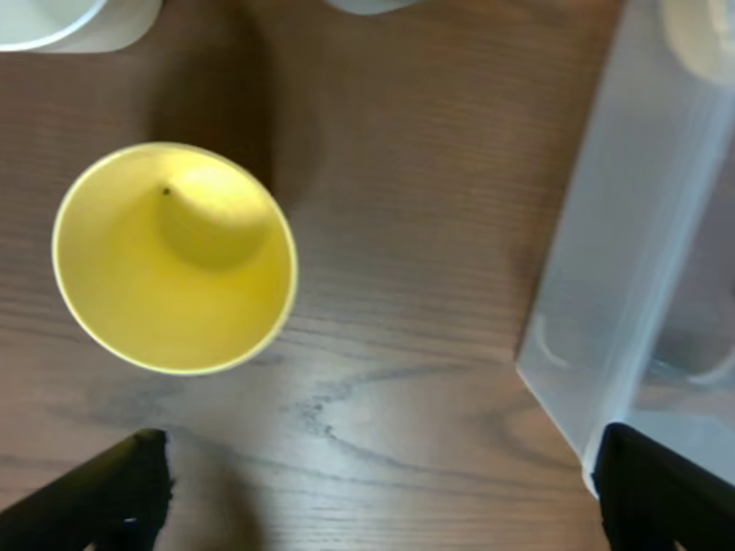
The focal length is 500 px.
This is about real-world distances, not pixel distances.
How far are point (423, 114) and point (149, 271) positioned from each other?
0.473 ft

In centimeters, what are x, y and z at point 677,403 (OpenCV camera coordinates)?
(20.0, 8.2, 31.5)

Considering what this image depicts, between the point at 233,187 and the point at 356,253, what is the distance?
0.223 ft

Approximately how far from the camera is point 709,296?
295 mm

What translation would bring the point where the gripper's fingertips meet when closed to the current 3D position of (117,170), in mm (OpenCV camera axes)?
(-80, -68, 64)

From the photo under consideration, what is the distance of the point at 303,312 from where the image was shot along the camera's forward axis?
0.259 meters

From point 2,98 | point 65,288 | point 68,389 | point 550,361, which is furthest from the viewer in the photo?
point 550,361

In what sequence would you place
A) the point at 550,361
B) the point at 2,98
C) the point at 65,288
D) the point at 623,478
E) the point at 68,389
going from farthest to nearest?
the point at 550,361 → the point at 68,389 → the point at 2,98 → the point at 65,288 → the point at 623,478

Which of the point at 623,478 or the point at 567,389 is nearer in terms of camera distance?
the point at 623,478

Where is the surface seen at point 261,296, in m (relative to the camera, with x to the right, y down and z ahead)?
(-0.043, 0.008, 0.202)

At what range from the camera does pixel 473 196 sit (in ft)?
0.839

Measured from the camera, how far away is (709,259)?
0.946 ft

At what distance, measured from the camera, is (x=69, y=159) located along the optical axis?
222 mm

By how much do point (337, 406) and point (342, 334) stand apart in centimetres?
4.3

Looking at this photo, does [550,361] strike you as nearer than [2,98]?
No

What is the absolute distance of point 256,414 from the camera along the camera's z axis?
27.1 cm

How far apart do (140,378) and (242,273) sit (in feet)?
0.275

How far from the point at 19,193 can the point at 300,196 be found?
0.126 metres

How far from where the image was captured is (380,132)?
0.240 meters

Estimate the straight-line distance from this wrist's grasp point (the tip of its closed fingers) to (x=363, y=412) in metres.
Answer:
0.191

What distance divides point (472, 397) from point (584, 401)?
0.240 feet

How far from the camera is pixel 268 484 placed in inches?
11.24

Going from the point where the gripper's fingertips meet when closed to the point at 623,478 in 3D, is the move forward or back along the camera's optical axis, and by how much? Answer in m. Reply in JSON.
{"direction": "back", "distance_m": 0.023}

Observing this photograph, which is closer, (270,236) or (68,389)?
(270,236)

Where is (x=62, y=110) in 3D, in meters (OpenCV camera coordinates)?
(-0.133, -0.072, 0.216)

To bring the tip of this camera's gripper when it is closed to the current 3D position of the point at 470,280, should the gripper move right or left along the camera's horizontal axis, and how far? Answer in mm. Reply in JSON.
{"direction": "right", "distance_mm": 56}

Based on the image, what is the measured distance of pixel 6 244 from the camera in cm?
22.8
